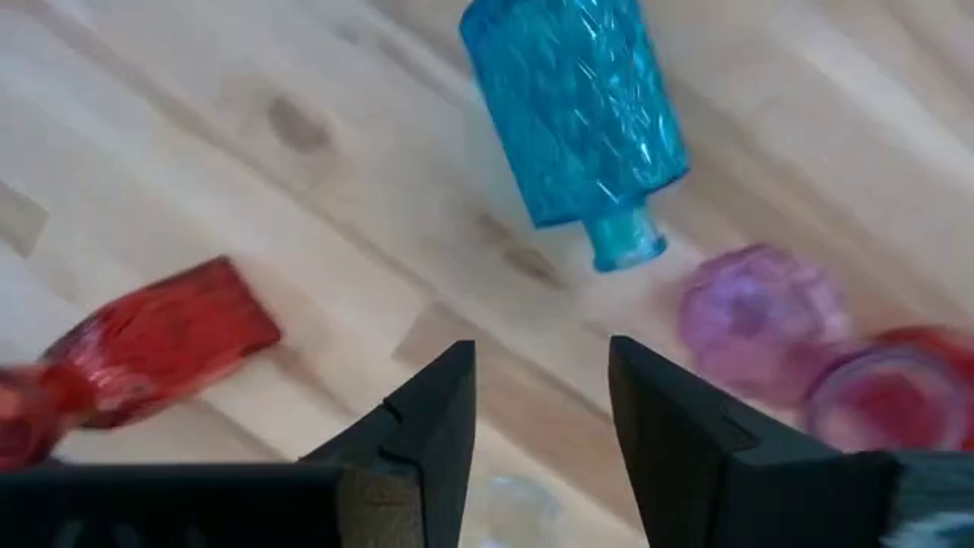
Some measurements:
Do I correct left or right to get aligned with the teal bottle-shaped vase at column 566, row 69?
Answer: right
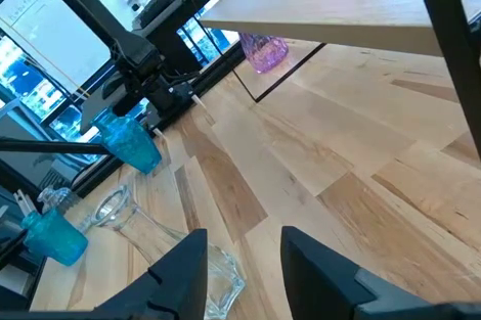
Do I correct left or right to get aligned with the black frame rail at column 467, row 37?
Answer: right
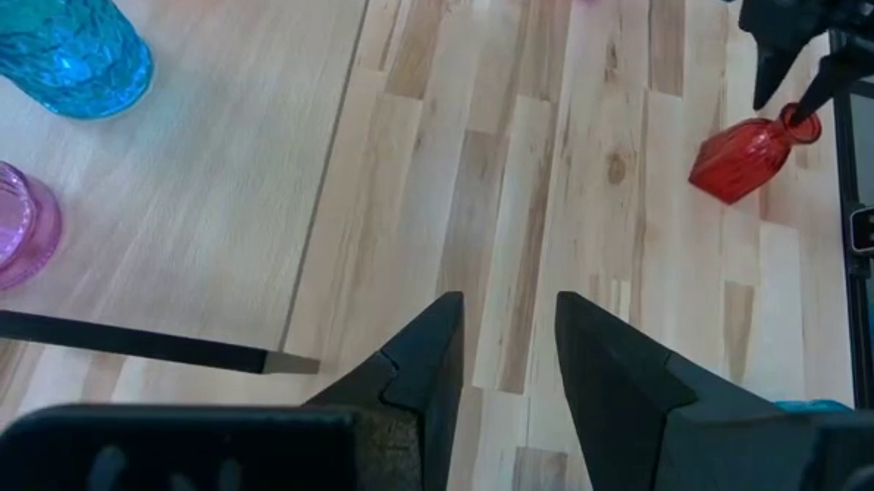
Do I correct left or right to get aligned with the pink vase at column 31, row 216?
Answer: left
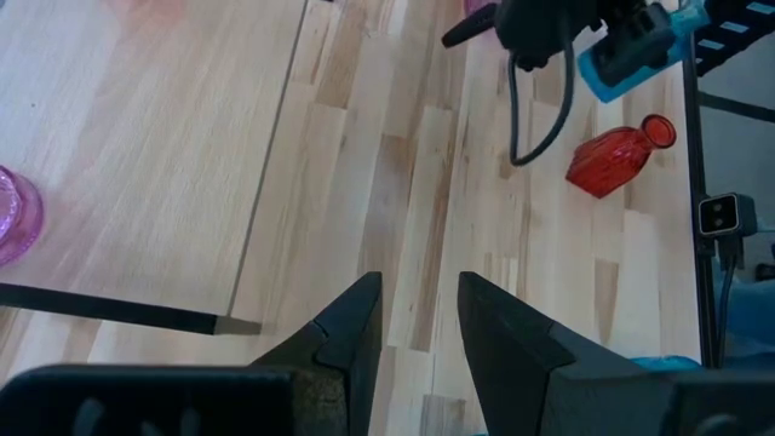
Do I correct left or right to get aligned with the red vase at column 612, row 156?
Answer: right
